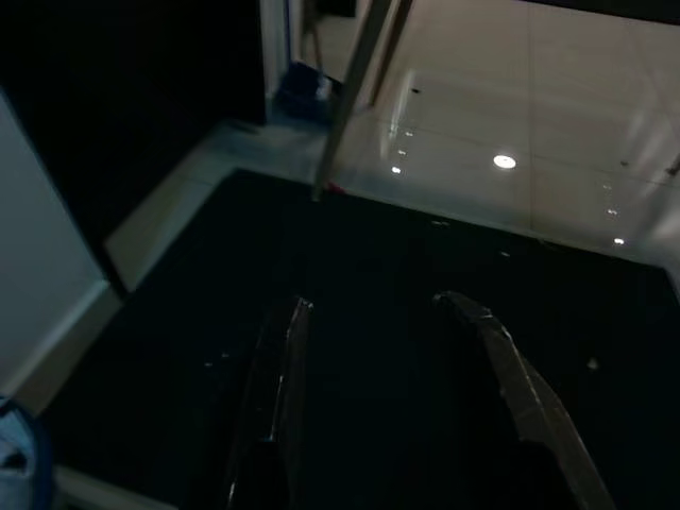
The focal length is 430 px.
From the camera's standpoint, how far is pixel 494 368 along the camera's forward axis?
0.248ft

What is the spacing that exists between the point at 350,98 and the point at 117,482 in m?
0.896

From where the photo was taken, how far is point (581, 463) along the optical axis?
62 mm

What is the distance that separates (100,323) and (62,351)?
92 mm

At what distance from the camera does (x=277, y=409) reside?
0.248ft

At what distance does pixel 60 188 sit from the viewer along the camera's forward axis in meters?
0.719

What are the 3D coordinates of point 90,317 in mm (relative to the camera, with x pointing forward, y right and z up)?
(868, -514, -126)

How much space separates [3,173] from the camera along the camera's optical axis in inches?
24.74

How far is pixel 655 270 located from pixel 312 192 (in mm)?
928

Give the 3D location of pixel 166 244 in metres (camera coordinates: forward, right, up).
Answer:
(1.067, -0.443, 0.023)

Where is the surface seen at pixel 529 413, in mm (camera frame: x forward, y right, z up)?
(67, 28, -25)

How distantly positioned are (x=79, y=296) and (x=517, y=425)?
953 mm

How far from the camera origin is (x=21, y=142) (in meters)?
0.637

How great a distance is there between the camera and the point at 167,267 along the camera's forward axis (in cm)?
102.2

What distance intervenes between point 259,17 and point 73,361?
0.999m

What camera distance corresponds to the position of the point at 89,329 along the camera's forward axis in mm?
876

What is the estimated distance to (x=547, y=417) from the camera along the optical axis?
6.7cm
